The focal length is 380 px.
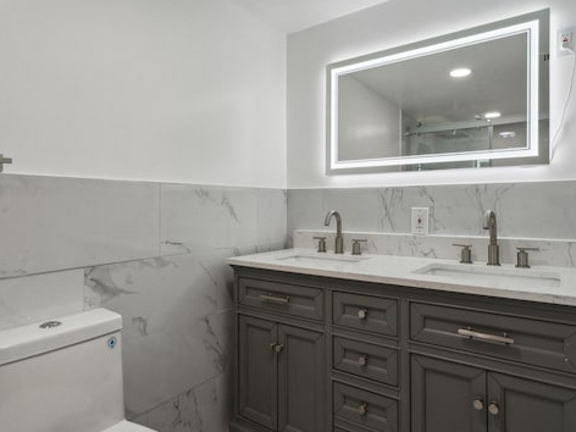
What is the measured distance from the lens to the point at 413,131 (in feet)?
6.53

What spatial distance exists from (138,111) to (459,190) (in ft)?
4.97

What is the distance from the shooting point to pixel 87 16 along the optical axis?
1.47m

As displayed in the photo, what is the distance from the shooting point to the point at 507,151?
5.65 feet

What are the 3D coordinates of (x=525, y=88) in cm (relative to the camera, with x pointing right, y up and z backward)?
(107, 58, -168)

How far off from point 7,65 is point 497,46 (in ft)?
6.52

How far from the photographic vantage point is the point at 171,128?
178 cm

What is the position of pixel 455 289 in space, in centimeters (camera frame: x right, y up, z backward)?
(55, -24, -125)

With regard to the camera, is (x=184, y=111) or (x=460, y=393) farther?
(x=184, y=111)

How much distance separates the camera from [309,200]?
2353 mm

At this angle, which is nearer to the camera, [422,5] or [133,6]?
[133,6]

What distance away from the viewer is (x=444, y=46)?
6.18ft

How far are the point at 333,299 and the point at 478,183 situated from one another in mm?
895

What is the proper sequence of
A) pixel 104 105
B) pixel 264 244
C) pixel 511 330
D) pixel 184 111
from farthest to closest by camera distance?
pixel 264 244 > pixel 184 111 > pixel 104 105 > pixel 511 330

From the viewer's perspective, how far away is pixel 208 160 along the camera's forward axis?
6.43 feet

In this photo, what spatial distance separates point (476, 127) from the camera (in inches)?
71.0

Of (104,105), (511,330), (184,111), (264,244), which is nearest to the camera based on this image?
(511,330)

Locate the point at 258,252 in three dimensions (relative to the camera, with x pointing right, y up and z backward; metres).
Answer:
(-0.17, -0.21, -2.25)

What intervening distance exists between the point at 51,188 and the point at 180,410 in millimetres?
1140

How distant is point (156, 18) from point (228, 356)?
170cm

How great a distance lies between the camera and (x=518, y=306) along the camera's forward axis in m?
1.17

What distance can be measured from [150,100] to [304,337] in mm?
1236
